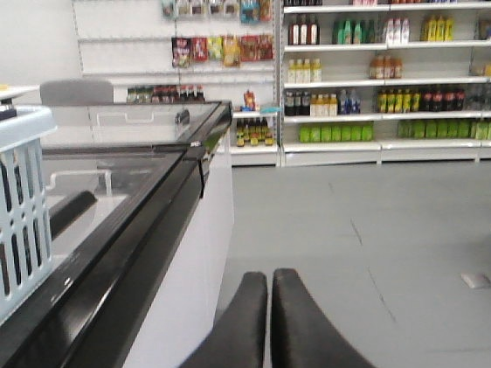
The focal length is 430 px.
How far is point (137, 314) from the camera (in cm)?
44.6
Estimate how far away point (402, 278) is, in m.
2.064
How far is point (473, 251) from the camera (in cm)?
231.4
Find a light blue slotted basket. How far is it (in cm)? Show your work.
Location: (26, 258)
Edges: (27, 107), (27, 296)
Apparent span = 296 - 107 = 189 px
True span ~ 16.8 cm
Distance from the camera = focal length * true span / apparent span = 430 * 16.8 / 189 = 38.2 cm
